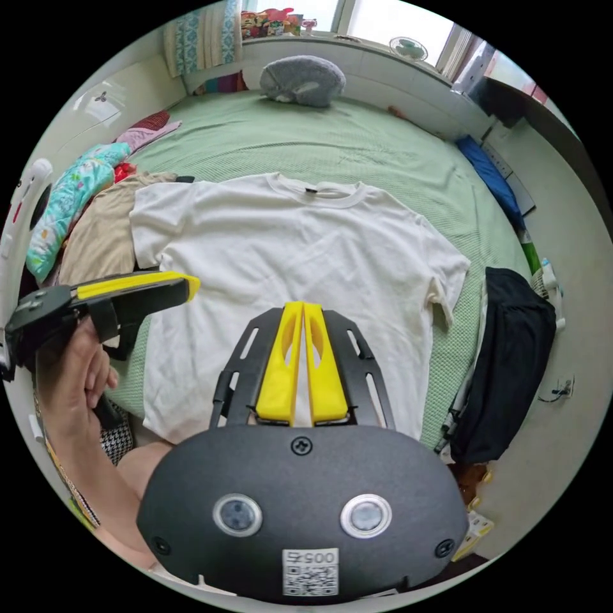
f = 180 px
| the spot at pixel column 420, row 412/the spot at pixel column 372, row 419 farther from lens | the spot at pixel column 420, row 412 |
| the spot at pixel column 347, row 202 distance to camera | 29.3 cm |
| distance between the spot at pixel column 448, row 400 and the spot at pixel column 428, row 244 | 28.6 cm |
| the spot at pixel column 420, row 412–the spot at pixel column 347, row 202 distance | 38.0 cm |
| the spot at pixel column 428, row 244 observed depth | 28.0 cm |
